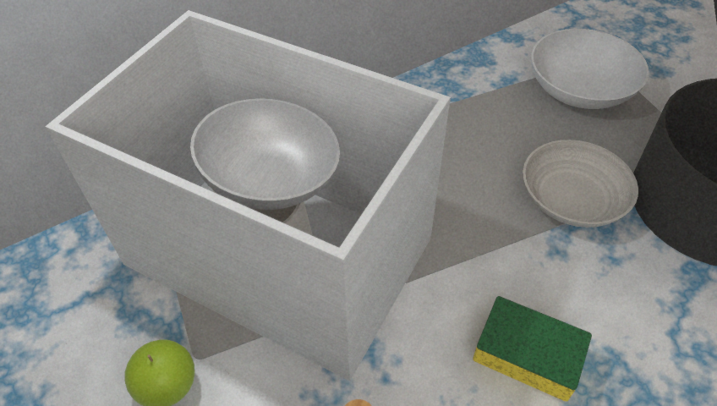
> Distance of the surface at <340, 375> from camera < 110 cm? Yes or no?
Yes
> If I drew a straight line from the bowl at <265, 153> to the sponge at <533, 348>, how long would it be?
Straight line: 33.2 cm.
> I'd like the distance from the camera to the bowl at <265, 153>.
62.1 cm.
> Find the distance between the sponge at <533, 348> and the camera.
Depth: 59.3 cm.
